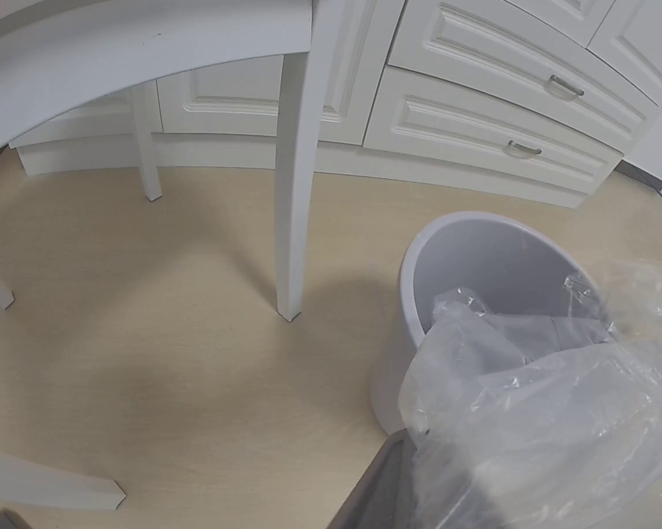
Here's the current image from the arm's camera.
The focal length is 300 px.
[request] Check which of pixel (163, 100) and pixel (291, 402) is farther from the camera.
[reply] Pixel (163, 100) is deeper.
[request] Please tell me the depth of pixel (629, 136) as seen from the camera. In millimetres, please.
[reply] Around 543 mm.
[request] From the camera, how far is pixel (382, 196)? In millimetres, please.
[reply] It's 660 mm away.
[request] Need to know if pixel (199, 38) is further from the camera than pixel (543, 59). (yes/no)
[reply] No
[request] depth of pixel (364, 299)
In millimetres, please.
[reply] That's 480 mm.
